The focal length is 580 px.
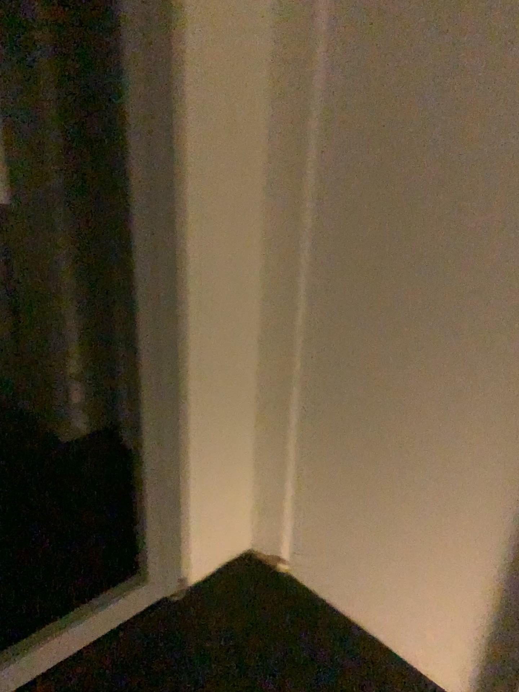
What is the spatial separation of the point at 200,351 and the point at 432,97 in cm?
87

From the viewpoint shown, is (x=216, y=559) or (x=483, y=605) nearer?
(x=483, y=605)

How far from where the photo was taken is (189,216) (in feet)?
4.77

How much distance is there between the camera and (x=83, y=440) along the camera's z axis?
2.58m

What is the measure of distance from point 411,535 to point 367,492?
0.15m

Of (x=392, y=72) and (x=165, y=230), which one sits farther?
(x=165, y=230)

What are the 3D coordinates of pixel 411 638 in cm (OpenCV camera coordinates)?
(42, 82, 158)

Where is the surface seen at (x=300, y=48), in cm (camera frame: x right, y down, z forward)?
(10, -68, 135)

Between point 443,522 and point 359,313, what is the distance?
55cm

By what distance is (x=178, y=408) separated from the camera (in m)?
1.63

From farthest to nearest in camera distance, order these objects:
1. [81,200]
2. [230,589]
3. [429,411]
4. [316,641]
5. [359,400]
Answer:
[81,200] → [230,589] → [316,641] → [359,400] → [429,411]

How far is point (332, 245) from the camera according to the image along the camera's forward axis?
144 centimetres

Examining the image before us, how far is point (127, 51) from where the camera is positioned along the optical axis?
123cm

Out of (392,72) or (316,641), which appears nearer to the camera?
(392,72)

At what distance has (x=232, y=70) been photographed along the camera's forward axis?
140 centimetres

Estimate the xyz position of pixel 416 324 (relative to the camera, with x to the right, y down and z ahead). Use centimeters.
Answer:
(36, -3, 133)

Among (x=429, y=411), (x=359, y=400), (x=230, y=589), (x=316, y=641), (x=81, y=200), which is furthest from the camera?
(x=81, y=200)

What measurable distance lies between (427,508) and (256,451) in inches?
23.1

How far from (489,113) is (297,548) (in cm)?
136

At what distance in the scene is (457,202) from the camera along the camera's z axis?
118 centimetres

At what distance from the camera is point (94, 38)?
2016mm

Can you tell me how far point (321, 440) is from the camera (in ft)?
5.38

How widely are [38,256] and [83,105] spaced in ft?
2.04
